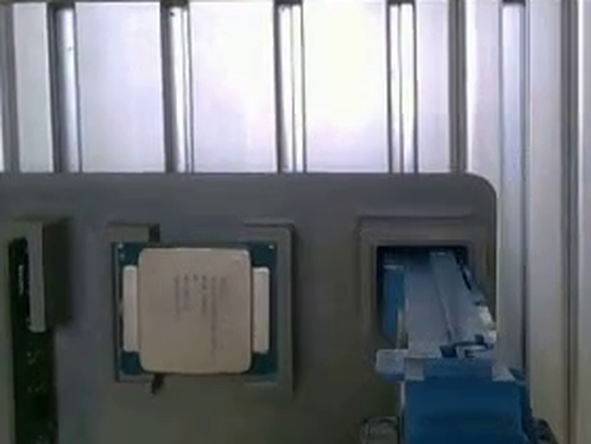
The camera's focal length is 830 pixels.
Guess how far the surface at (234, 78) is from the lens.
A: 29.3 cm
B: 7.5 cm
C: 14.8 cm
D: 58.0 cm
A
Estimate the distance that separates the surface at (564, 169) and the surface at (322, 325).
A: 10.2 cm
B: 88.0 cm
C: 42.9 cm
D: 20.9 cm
A
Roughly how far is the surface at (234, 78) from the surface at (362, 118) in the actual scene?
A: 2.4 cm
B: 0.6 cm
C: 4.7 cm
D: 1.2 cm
C
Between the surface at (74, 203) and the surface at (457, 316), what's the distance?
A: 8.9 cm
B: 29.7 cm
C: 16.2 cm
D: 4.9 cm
C
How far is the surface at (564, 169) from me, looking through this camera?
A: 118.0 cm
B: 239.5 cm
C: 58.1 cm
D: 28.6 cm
D
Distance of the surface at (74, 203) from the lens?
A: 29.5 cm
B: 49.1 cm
A
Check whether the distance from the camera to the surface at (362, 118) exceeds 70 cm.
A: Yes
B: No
B
